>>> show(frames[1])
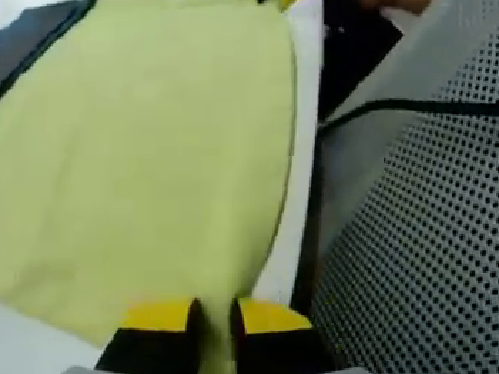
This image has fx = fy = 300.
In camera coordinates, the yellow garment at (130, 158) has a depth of 17cm.
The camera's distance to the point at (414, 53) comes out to 13cm.
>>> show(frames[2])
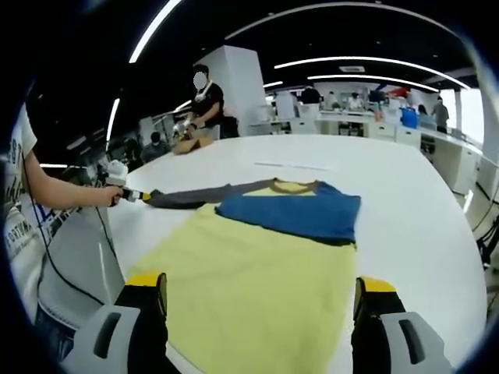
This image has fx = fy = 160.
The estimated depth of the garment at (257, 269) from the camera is 21cm.
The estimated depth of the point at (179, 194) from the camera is 50cm.
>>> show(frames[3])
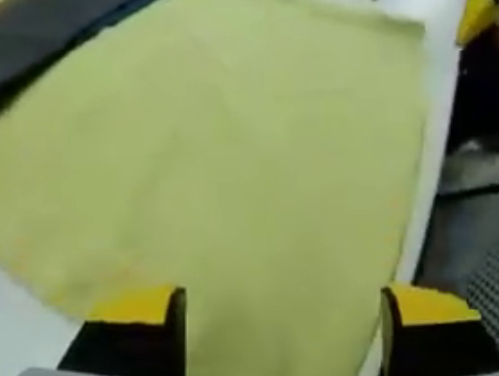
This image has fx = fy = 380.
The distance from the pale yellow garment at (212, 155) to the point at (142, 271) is 8cm.
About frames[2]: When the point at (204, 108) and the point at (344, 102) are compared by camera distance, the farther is the point at (344, 102).
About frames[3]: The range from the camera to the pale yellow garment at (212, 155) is 21cm.
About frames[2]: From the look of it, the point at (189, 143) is 127cm from the camera.
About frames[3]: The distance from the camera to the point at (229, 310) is 15cm.
